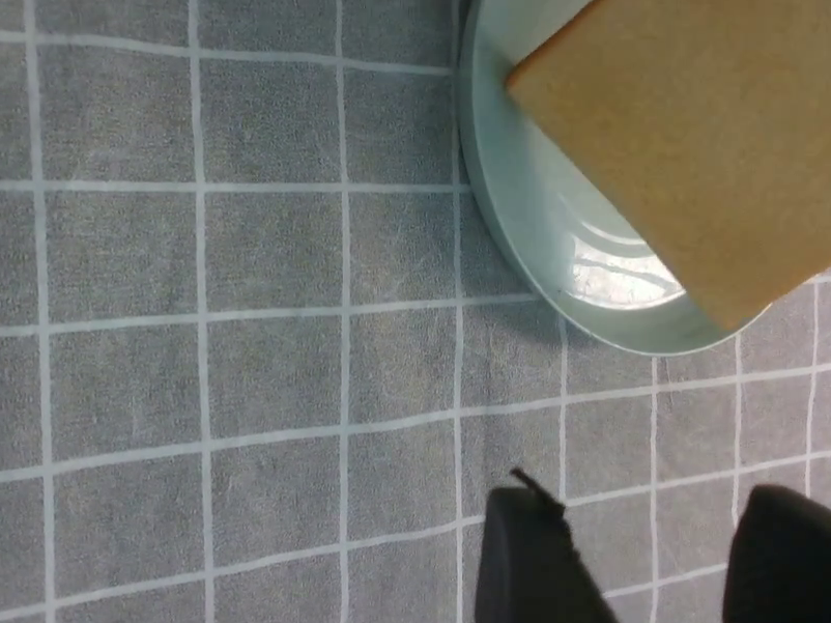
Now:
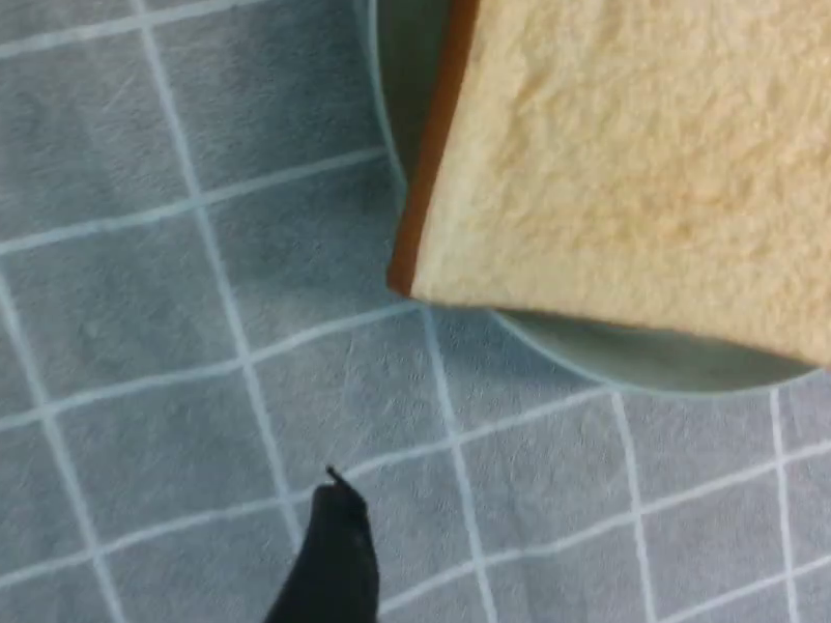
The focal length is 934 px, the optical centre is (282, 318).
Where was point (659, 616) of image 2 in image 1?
hidden
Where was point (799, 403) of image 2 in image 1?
[650, 378]
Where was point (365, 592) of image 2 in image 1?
on the gripper
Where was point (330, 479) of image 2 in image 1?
on the gripper
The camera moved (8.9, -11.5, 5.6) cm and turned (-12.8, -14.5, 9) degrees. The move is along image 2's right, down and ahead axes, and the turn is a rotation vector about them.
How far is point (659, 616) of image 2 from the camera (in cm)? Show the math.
Match in image 1: hidden, so can't triangulate
Estimated depth ≈ 28.7 cm
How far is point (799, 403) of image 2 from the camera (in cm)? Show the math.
Match in image 1: (650, 378)
Lens distortion: small
Corrected for the turn = (650, 378) rotated by (12.8, 14.5, -9) degrees = (960, 71)
Parallax in y = 71 - 403 = -332 px
Pixels from centre = 71 - 318 = -247 px
Depth = (focal length × move down - pixels from centre × move ahead) / parallax = (934 × (-11.5) - (-247) × 5.6) / (-332) = (-10741 - (-1383.2)) / (-332) = -9357.8 / (-332) = 28.2 cm
